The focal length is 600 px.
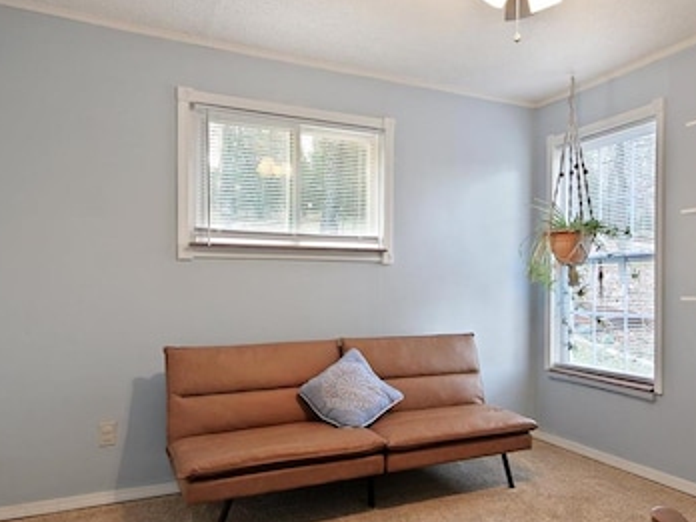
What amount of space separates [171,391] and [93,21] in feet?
6.38

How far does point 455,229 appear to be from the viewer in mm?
4120

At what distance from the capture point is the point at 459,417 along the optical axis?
3.24 metres

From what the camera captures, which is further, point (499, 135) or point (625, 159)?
point (499, 135)

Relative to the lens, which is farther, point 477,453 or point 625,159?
point 625,159

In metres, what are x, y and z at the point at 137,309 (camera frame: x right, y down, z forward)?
(-1.10, 0.26, 3.41)

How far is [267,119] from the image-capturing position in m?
3.68

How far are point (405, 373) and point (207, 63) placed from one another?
83.3 inches

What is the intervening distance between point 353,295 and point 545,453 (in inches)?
65.2

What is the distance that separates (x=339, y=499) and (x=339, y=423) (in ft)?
1.33

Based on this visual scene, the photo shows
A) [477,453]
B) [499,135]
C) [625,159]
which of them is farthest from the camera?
[499,135]

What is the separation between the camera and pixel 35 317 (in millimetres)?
3236

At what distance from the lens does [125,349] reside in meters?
3.38

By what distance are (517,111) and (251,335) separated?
8.18 ft

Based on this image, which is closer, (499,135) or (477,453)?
(477,453)

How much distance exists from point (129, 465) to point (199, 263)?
1126 millimetres

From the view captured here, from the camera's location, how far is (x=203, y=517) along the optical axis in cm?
302

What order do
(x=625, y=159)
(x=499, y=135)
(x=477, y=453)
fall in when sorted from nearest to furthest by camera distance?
(x=477, y=453) < (x=625, y=159) < (x=499, y=135)

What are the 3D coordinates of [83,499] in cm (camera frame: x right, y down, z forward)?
(-132, 122, 327)

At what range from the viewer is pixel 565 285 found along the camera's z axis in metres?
4.10

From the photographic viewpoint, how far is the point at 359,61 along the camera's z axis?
12.3ft

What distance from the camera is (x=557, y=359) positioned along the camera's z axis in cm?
411

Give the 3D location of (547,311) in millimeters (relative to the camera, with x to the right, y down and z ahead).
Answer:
(1448, 362, 4179)
